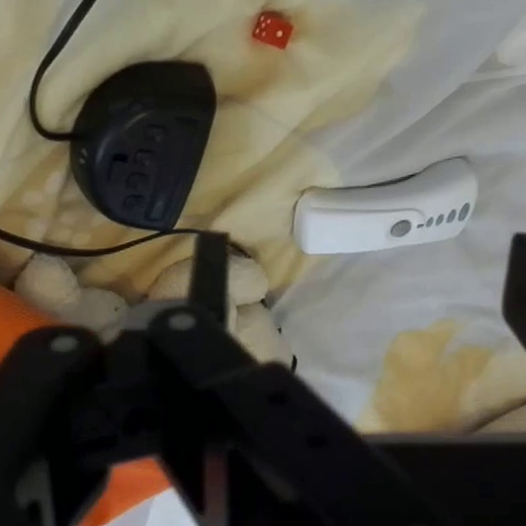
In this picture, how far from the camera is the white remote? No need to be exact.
~49 centimetres
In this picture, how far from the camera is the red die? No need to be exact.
~40 centimetres
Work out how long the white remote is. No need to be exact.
~13 centimetres
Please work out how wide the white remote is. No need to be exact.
~5 centimetres
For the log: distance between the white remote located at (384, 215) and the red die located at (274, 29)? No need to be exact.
~16 centimetres
